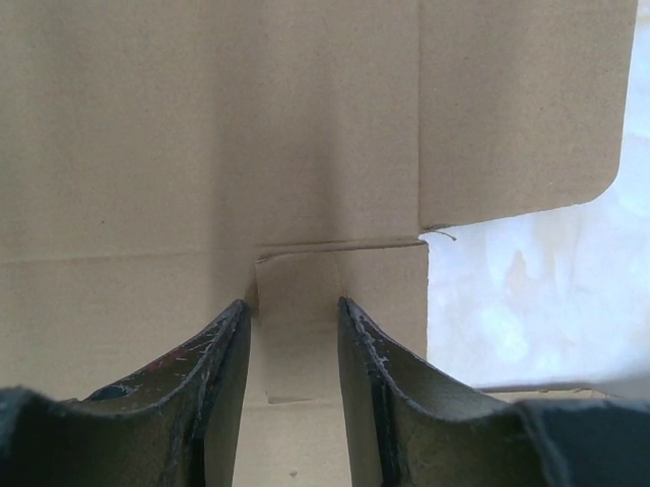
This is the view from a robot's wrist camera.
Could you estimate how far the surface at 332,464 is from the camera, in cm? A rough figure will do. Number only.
17

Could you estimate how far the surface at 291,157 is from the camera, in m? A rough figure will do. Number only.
0.14

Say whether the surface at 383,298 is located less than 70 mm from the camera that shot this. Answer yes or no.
no

